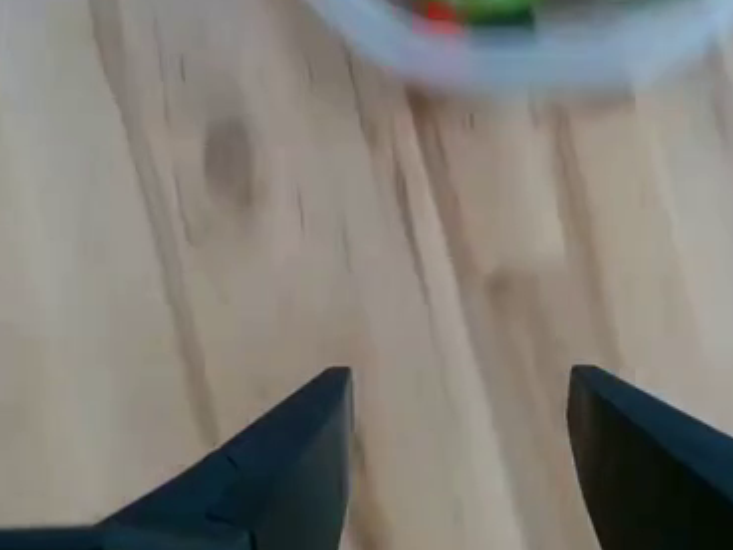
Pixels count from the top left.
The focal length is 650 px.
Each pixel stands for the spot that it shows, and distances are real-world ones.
A straight line from the spot at (x=457, y=38) to the spot at (x=22, y=260) would be 158 millimeters long.
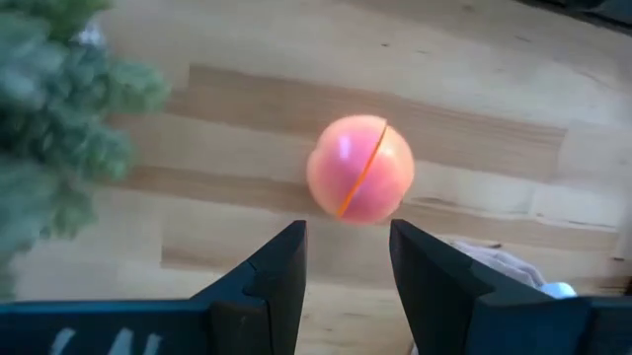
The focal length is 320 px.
A straight line from the spot at (x=400, y=181) to the spot at (x=490, y=232) would be 100 millimeters long.
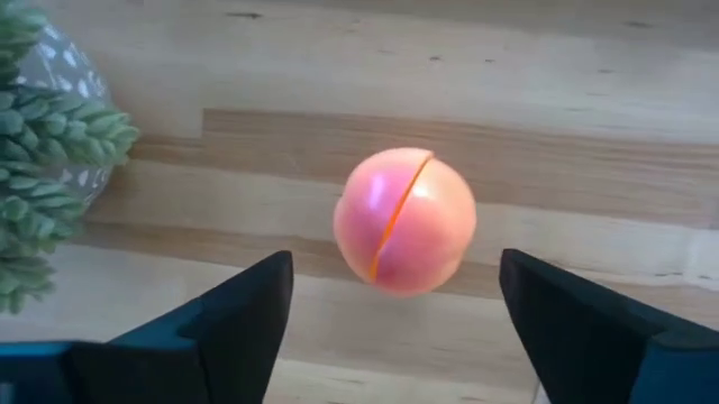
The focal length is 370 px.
A straight line from the spot at (x=374, y=309) to the spot at (x=679, y=178) would be 146 millimeters long.
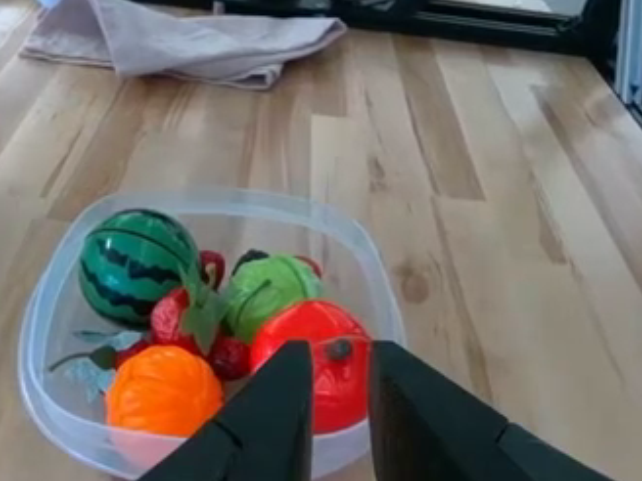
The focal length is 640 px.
A straight line from the spot at (x=374, y=100) to the spot at (x=549, y=321) would be 287 millimeters long.
